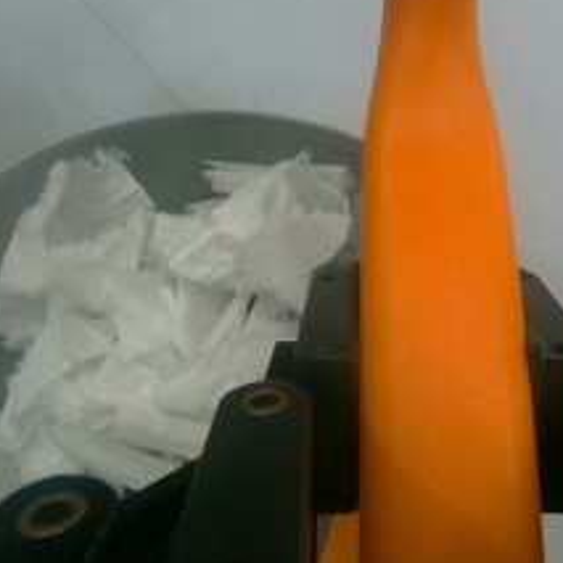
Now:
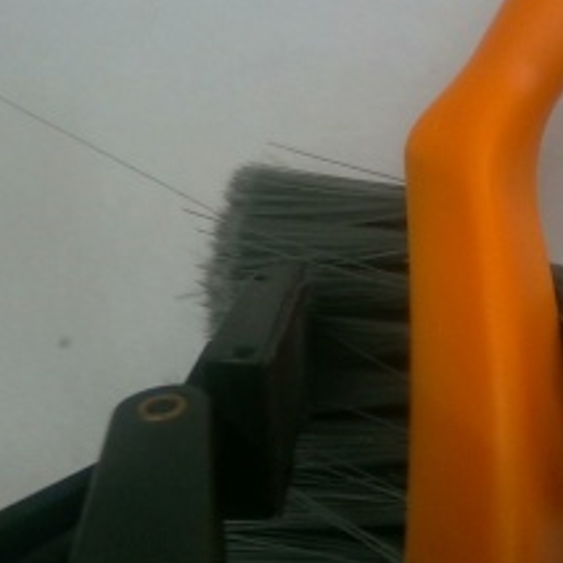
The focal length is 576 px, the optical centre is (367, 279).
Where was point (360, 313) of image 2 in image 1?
out of view
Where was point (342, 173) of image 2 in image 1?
out of view
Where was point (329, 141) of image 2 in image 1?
out of view
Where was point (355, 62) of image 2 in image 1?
out of view
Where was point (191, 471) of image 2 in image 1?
on the gripper
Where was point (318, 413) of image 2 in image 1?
out of view
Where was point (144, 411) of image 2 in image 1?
on the gripper
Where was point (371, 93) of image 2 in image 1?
out of view
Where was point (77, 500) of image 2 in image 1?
on the gripper
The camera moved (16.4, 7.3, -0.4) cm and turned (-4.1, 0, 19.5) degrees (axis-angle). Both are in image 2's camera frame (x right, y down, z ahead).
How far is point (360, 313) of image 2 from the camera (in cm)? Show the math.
In image 1: out of view, so can't triangulate
Depth by eye ~ 11.1 cm
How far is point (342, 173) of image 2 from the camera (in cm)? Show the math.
In image 1: out of view, so can't triangulate
Depth by eye ~ 14.3 cm
